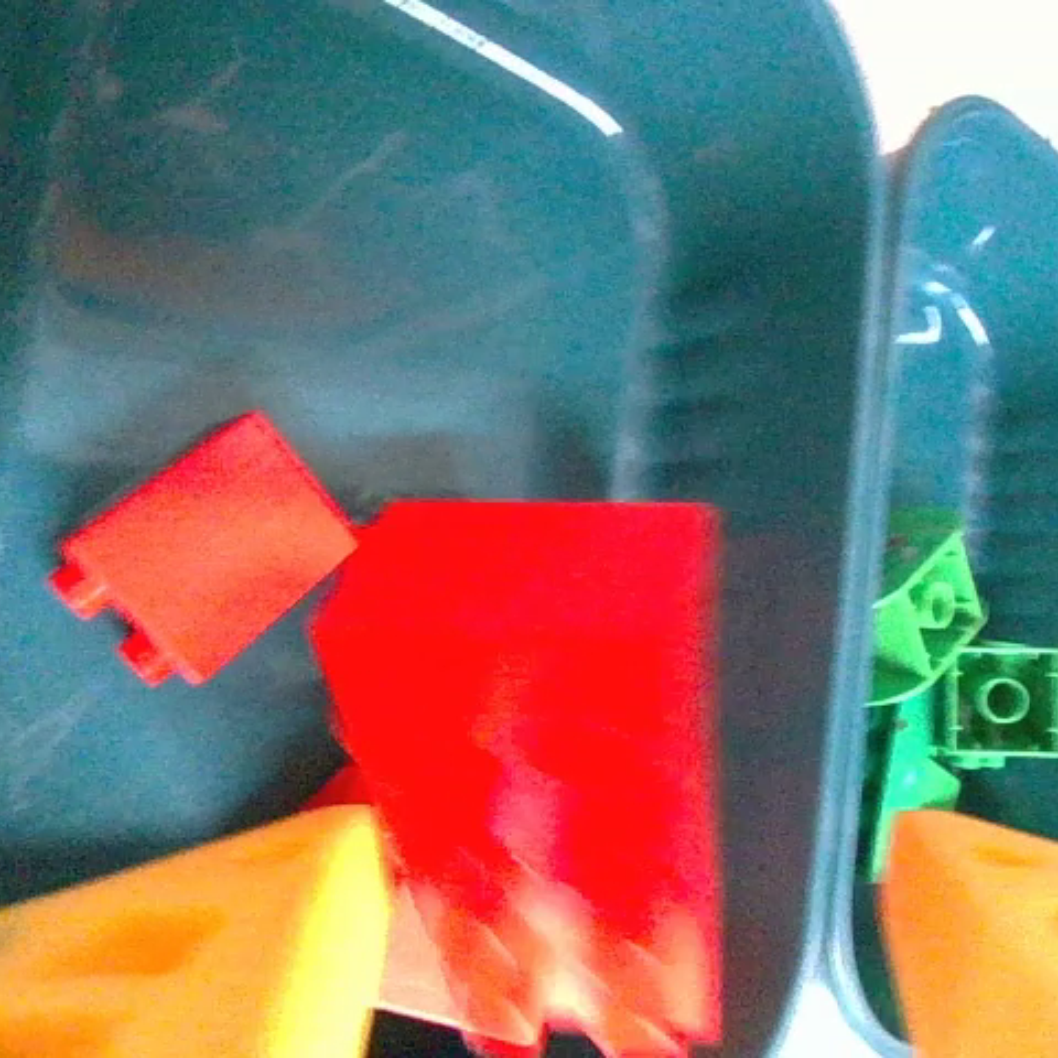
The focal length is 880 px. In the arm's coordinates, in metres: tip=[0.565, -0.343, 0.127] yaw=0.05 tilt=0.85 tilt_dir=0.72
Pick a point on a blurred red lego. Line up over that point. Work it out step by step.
Blurred red lego: at (541, 752)
Spot straight below the gripper: (283, 717)
Error right in the picture ≈ -0.013 m (measured parallel to the ground, though from here the point appears right of the landing spot)
Error up in the picture ≈ 0.013 m (measured parallel to the ground, though from here the point appears below the landing spot)
Picture right, in the arm's axes = (cos(yaw), sin(yaw)) = (cos(0.05), sin(0.05)) = (0.999, 0.050)
Picture up, in the arm's axes = (-sin(yaw), cos(yaw)) = (-0.050, 0.999)
Move = error right × picture right + error up × picture up = -0.013 × (0.999, 0.050) + 0.013 × (-0.050, 0.999) = (-0.014, 0.012) m
Goal = tip + move = (0.565, -0.343) + (-0.014, 0.012) = (0.551, -0.331) m
Length of the move = √((-0.014)² + 0.012²) = 0.018 m
Lined up to begin with (within 0.02 m)? 0.018 < 0.02, so yes
